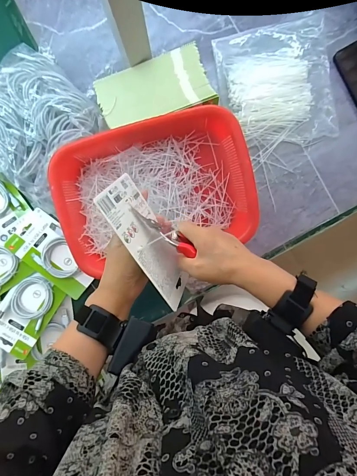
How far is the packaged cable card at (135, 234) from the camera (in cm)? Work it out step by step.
Edges: (108, 186), (183, 292)
Physical size ≈ 17.7 cm
Size in pixels = √((183 - 108)² + (292 - 186)²) = 130 px
Focal length ≈ 300 px
Depth = focal length · physical size / size in pixels = 300 · 17.7 / 130 = 40.8 cm
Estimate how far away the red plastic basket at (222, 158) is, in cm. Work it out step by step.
Edges: (57, 216), (253, 168)
Physical size ≈ 36.6 cm
Size in pixels = √((253 - 57)² + (216 - 168)²) = 202 px
Depth = focal length · physical size / size in pixels = 300 · 36.6 / 202 = 54.4 cm
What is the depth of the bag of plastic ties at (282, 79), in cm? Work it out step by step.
Edges: (282, 23), (304, 146)
Physical size ≈ 23.5 cm
Size in pixels = √((304 - 282)² + (146 - 23)²) = 125 px
Depth = focal length · physical size / size in pixels = 300 · 23.5 / 125 = 56.4 cm
